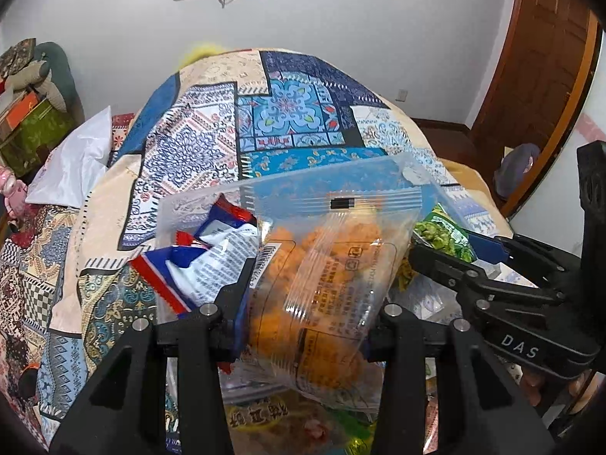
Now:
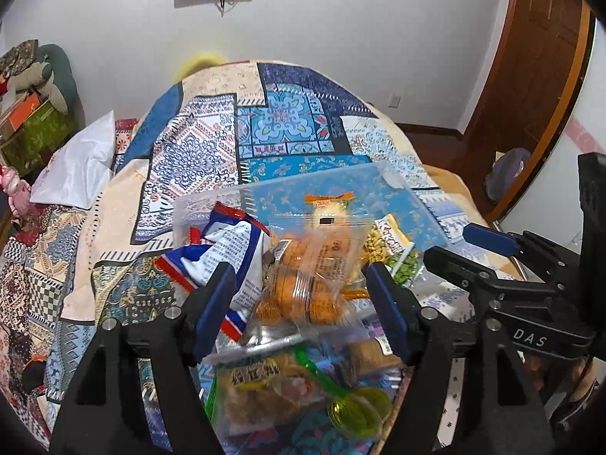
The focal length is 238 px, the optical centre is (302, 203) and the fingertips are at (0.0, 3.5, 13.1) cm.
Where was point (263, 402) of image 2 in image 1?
[271, 444]
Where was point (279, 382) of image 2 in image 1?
[288, 425]
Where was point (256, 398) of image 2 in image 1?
[261, 440]
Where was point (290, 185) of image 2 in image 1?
[297, 180]
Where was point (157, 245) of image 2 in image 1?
[146, 252]
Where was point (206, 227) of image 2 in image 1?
[200, 229]
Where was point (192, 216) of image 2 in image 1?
[185, 219]
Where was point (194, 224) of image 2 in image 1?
[185, 228]
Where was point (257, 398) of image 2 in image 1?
[262, 440]
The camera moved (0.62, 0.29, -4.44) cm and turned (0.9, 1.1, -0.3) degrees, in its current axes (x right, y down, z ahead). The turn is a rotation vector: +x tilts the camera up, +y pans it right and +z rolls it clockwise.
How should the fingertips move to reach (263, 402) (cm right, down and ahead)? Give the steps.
Same point in image 1: (271, 444)
Lens distortion: too large to triangulate
Estimated depth: about 12.6 cm
Right of the camera: about -2.8 cm
Down from the camera: about 14.4 cm
Offset = (right, down, depth) - fingertips = (-2.8, 14.4, 12.6) - (0.0, 3.5, 13.1) = (-2.8, 10.9, -0.5) cm
Is that point where the fingertips would close? no
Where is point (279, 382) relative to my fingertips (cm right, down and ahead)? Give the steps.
Same point in image 1: (288, 425)
Lens distortion: too large to triangulate
Estimated depth: about 13.7 cm
Right of the camera: about -1.7 cm
Down from the camera: about 13.1 cm
Offset = (right, down, depth) - fingertips = (-1.7, 13.1, 13.7) - (0.0, 3.5, 13.1) = (-1.7, 9.6, 0.6) cm
Is that point where the fingertips would close? no
